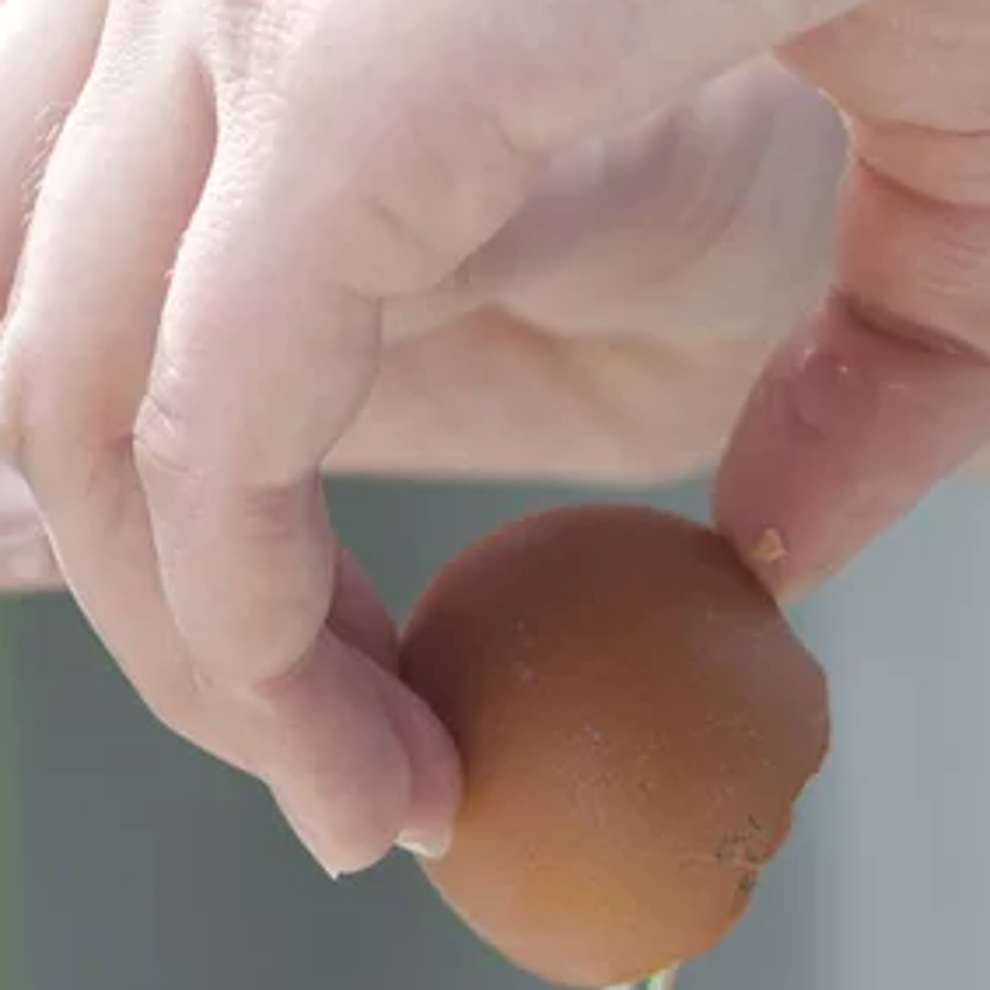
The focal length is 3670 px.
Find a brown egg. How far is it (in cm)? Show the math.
Position in the image: (613, 736)
Endpoints: (603, 505), (624, 981)
Apparent size = sqrt((624 - 603)**2 + (981 - 505)**2) = 476 px
Actual size ~ 4.4 cm
Depth = focal length * actual size / apparent size = 3670 * 4.4 / 476 = 33.9 cm
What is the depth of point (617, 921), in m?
0.337
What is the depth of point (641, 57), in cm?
27.0
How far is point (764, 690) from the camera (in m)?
0.341
